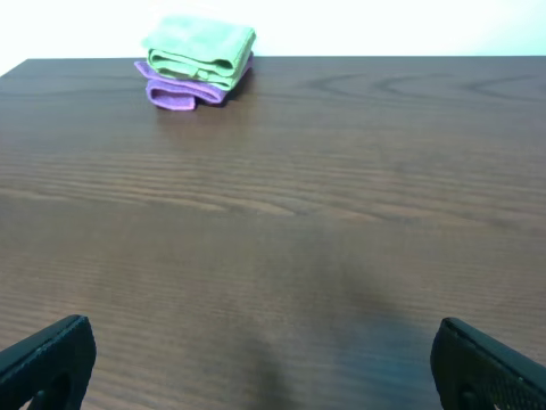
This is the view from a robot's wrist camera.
shift to point the jaws at the cloth at pixel x=200, y=47 ... left 73 mm, then up 48 mm
the cloth at pixel x=200, y=47 forward distance from tips along the approach axis ... 424 mm
